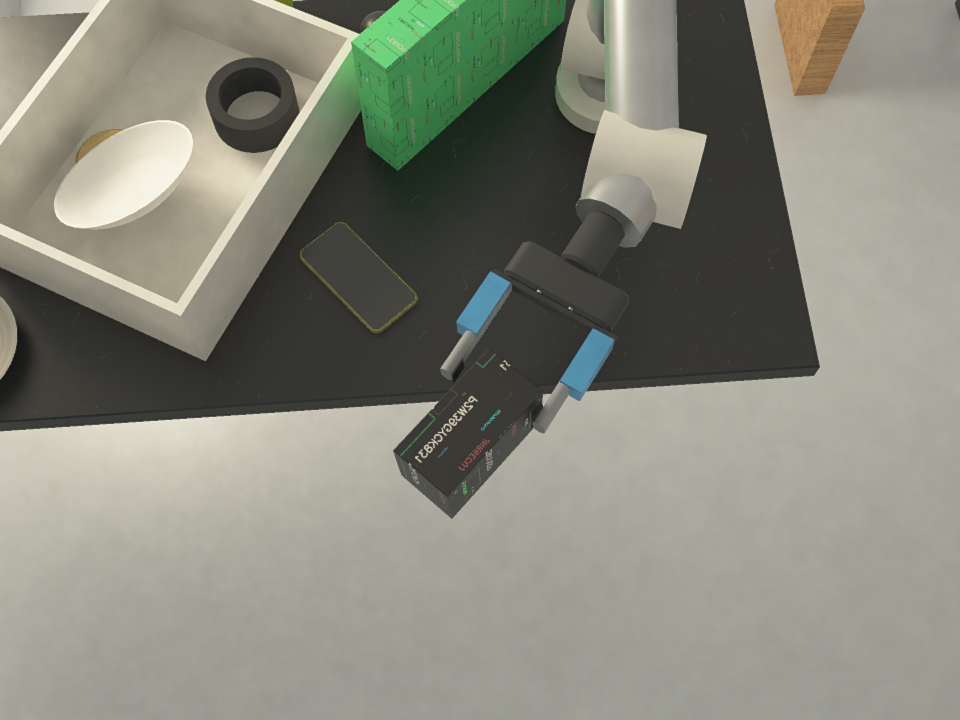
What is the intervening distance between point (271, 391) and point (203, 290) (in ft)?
0.466

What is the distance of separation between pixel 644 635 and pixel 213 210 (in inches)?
43.29

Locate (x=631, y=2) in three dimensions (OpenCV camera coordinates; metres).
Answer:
(0.147, -0.346, 1.112)

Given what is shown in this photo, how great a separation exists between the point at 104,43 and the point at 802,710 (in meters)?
1.516

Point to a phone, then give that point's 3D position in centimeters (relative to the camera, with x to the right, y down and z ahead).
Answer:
[358,277], at (-14.1, -9.6, 133.6)

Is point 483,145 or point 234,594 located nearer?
point 483,145

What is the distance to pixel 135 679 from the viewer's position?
1.979m

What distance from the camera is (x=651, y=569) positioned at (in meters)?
2.058

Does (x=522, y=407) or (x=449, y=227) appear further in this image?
(x=449, y=227)

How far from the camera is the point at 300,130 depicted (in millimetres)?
1286

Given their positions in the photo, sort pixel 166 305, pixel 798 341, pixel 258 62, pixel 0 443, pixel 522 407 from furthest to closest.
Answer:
pixel 0 443
pixel 258 62
pixel 798 341
pixel 166 305
pixel 522 407

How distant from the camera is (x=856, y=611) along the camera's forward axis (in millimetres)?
2030

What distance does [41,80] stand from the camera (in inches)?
51.47

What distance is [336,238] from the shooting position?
135.6 centimetres

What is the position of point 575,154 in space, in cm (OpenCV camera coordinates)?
(11.7, -25.2, 141.2)

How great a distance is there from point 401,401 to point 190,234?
0.326 metres

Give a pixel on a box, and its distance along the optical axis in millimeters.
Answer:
(469, 433), 997 millimeters

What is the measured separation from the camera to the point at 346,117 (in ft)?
4.596

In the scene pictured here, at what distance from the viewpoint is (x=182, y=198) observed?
138.2 cm
